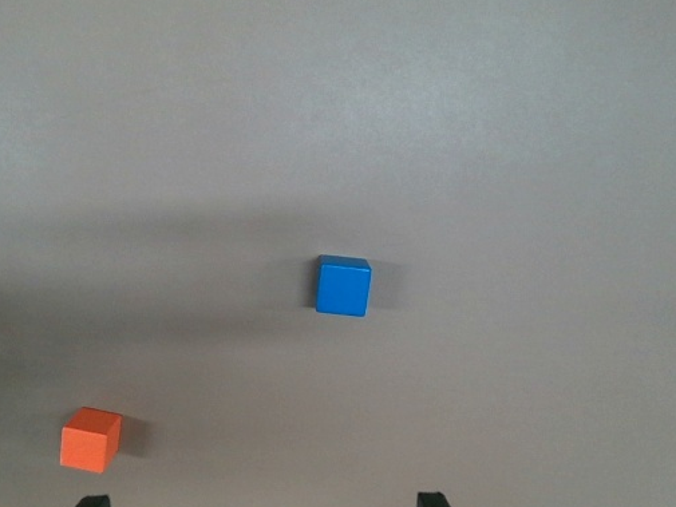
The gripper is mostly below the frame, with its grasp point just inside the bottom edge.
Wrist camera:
fingertips to the small matte deep blue cube @ (344, 277), full move in tool frame pls
I need it in cm. Positive means right and down and forward.
Answer:
(5.9, -5.5, 35.3)
